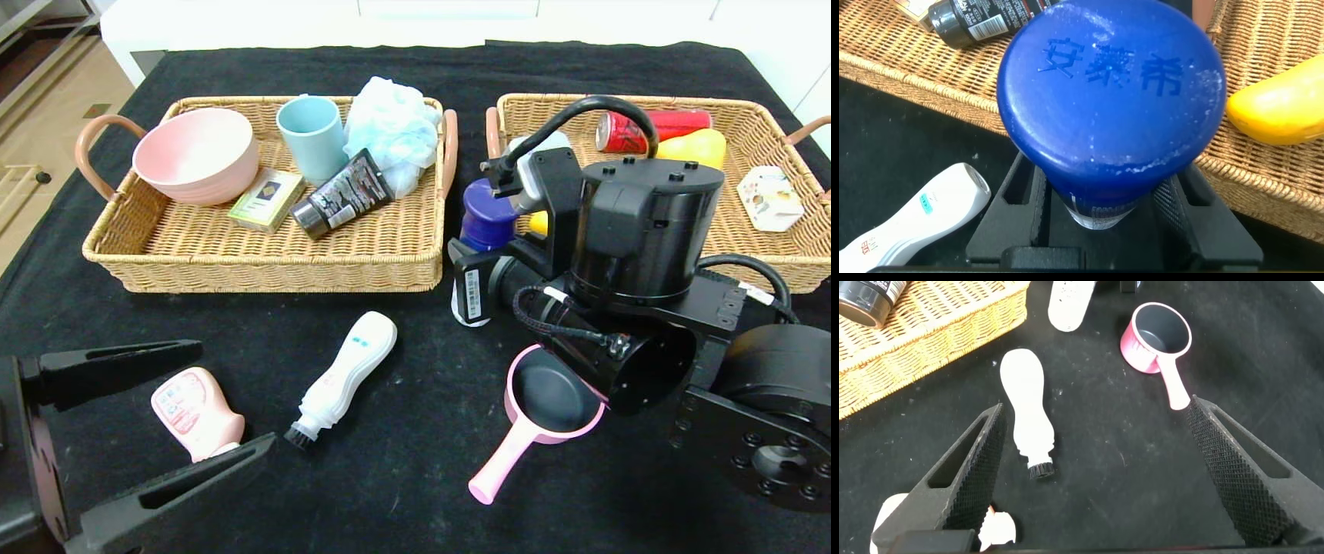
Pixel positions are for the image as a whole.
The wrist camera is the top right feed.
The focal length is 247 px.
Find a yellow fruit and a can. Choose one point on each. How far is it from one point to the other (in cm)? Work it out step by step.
Yellow fruit: at (1282, 106), depth ≈ 17.3 cm
Can: at (1108, 99), depth ≈ 5.7 cm
Offset across the image ≈ 13.8 cm
Depth offset = 17.3 - 5.7 = 11.6 cm
Straight-line distance = sqrt(offset across the image^2 + depth offset^2) = sqrt(13.8^2 + 11.6^2) = 18.0 cm
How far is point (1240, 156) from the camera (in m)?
0.21
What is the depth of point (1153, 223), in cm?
19.4
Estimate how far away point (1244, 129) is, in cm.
19.2
